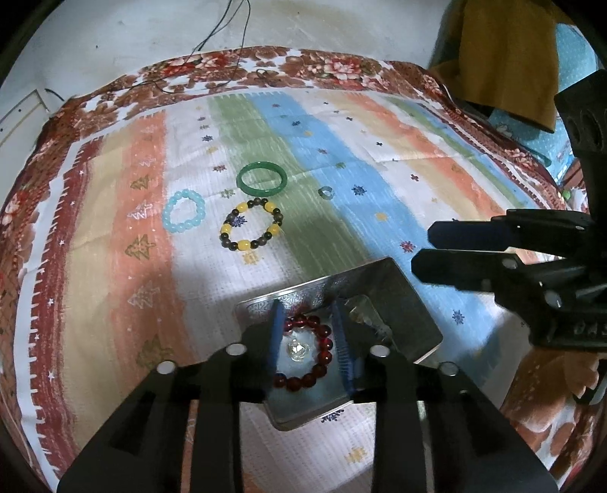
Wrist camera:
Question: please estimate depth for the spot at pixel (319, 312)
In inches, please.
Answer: 8.9 inches

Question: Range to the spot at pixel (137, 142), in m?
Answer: 0.356 meters

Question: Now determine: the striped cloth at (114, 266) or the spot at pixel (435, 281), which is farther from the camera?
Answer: the striped cloth at (114, 266)

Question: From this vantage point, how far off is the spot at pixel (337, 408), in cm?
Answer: 12.0 centimeters

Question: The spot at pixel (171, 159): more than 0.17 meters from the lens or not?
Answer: yes

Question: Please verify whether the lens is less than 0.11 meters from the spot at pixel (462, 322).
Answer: no

